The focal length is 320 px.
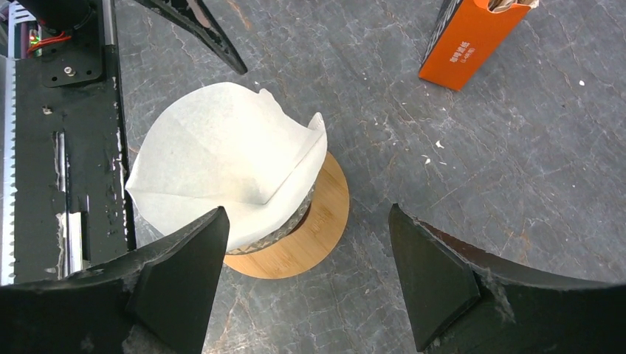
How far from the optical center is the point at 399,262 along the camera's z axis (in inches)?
5.18

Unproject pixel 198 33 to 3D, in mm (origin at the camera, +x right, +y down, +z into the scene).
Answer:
(-49, -63, 137)

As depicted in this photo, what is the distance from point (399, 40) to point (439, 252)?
1.238 feet

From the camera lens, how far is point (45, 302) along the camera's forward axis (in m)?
0.05

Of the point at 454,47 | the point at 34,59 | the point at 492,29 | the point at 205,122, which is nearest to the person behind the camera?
the point at 205,122

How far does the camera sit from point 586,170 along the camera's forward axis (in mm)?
360

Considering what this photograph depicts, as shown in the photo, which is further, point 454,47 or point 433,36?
point 433,36

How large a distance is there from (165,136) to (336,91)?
24.7 cm

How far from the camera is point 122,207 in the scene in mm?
345

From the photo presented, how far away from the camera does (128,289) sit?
0.07 m

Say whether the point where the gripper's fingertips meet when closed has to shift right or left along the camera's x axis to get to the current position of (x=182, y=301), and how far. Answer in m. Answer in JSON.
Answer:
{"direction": "left", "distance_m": 0.037}

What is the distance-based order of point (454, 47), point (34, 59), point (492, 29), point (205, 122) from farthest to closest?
point (34, 59), point (454, 47), point (492, 29), point (205, 122)

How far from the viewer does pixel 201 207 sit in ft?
0.60

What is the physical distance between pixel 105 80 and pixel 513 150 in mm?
490

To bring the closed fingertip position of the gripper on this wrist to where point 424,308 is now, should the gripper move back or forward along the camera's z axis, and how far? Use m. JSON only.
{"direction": "back", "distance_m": 0.046}

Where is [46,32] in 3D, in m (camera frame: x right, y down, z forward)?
(-0.325, -0.179, 0.389)

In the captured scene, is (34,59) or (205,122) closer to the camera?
(205,122)

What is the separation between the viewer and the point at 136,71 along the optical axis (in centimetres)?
39.0

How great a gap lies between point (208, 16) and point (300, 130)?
0.216 feet

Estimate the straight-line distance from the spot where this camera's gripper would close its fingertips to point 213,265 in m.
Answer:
0.05

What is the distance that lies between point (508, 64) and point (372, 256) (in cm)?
29.6

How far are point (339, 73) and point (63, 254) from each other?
364 mm

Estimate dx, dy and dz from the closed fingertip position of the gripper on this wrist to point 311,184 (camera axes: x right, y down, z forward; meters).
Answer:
(0.001, -0.014, 0.009)

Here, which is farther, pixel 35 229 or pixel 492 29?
pixel 35 229

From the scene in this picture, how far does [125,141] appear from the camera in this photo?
1.212 ft

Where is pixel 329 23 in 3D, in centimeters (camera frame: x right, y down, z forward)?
(2.3, -19.9, 41.0)

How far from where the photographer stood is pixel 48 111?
1.202 ft
